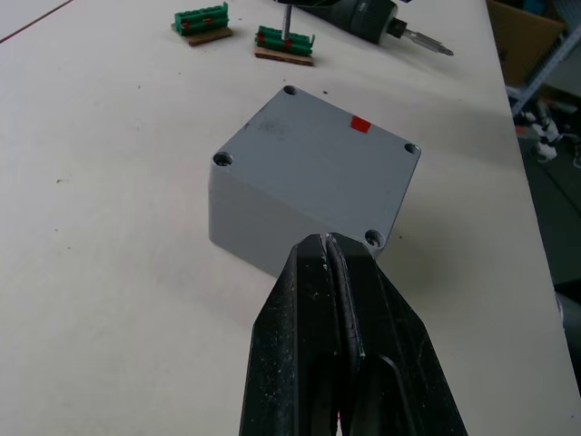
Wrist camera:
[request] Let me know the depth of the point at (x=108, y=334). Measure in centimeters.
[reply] Looks like 14.7 cm.
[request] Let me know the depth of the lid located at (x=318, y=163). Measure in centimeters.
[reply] Looks like 15.4 cm.
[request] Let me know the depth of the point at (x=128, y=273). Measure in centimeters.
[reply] Looks like 16.3 cm.
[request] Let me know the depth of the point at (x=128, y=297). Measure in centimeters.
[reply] Looks like 15.7 cm.
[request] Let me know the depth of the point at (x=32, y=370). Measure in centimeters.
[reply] Looks like 13.3 cm.
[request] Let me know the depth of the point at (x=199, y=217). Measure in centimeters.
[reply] Looks like 19.0 cm.
